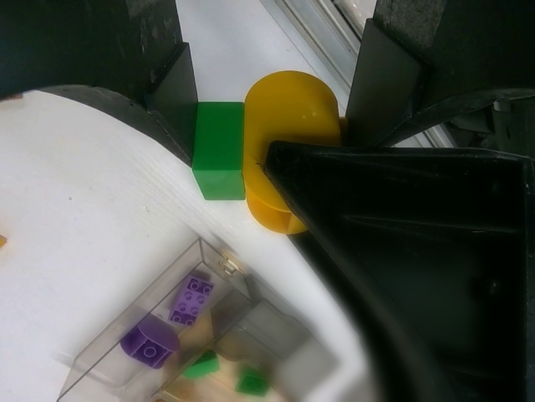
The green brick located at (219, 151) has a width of 2 cm.
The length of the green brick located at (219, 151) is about 4 cm.
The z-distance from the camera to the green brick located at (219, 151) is 13 cm.
